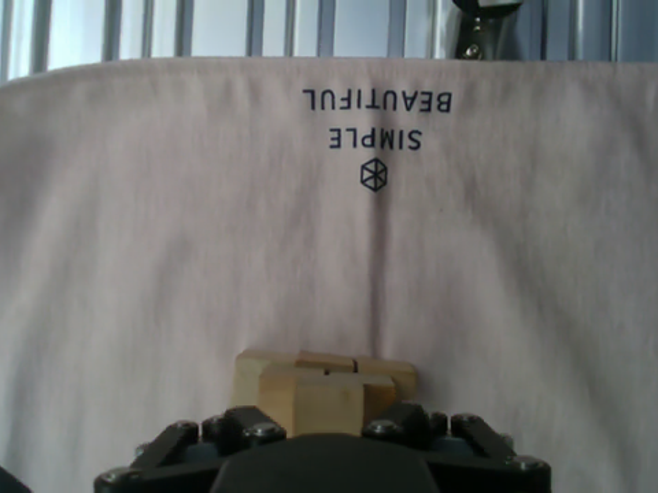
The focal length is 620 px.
> What's the range from the camera to pixel [536, 88]? In centimeters, please. No need to be exact.
Approx. 34 centimeters
> Give the depth of pixel [344, 310] relative to the camera. In centimeters, please. No need to be exact.
Approx. 34 centimeters
> I want to know how far pixel [129, 432] is from the camera. In centimeters, please. No need to be exact.
Approx. 34 centimeters
> Pixel [220, 107] to pixel [25, 40], how far? In centimeters, please. No need to be exact.
Approx. 12 centimeters
> What's the straight distance from pixel [536, 88] over to pixel [344, 310]? In centimeters, please. No need to be exact.
Approx. 16 centimeters
